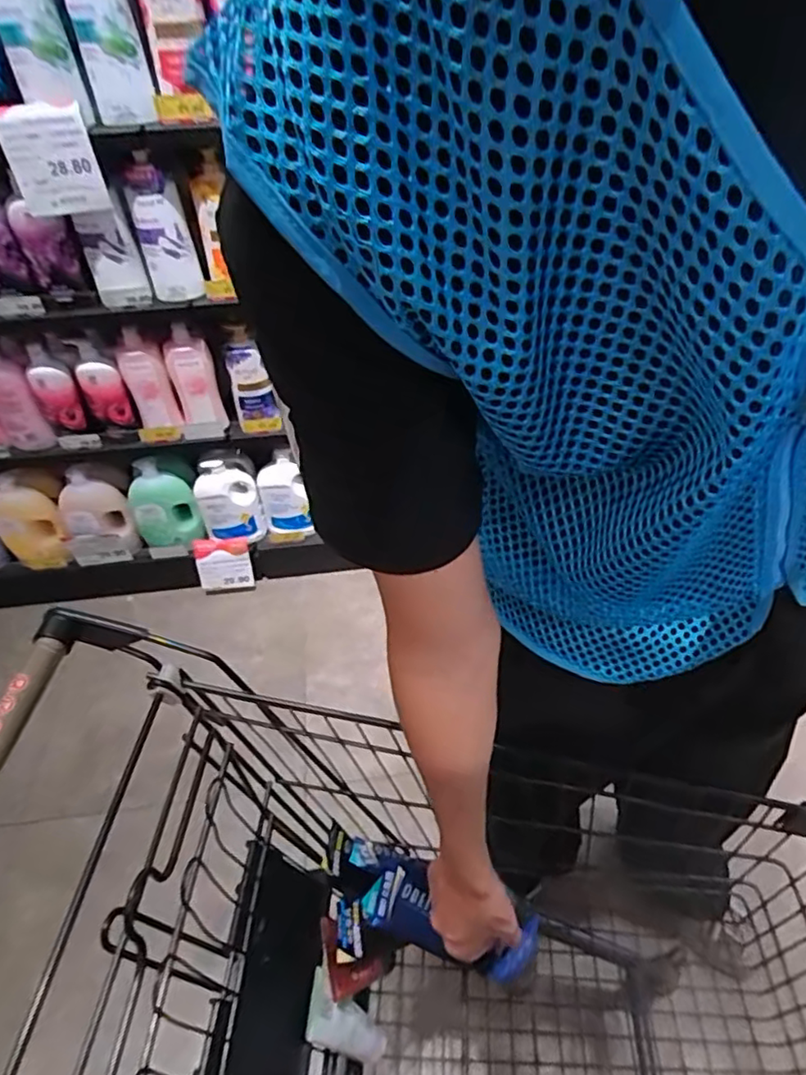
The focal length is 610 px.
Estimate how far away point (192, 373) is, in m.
1.353
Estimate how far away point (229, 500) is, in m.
1.568
